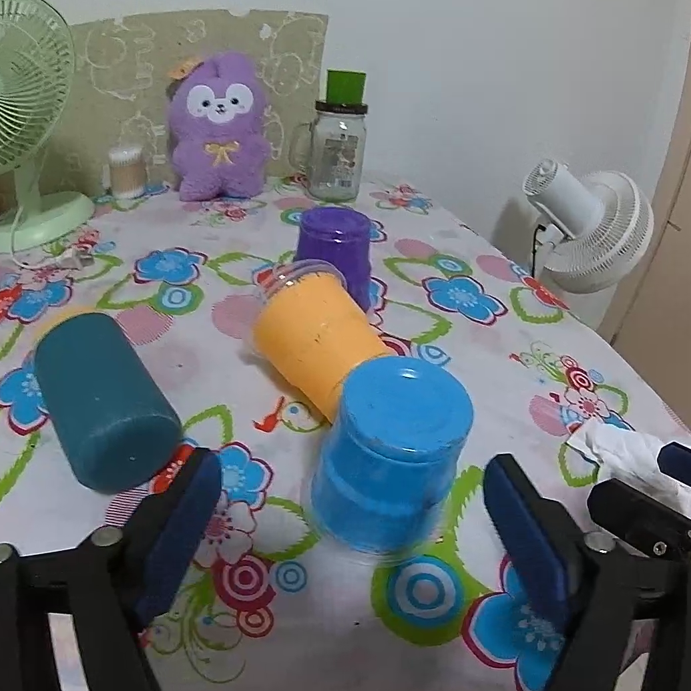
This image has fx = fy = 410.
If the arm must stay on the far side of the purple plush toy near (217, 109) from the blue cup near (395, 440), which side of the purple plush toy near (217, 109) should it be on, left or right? left
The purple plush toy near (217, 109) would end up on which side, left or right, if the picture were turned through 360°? left
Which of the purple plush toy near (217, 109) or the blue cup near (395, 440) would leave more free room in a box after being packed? the blue cup
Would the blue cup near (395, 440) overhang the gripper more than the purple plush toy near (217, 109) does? no
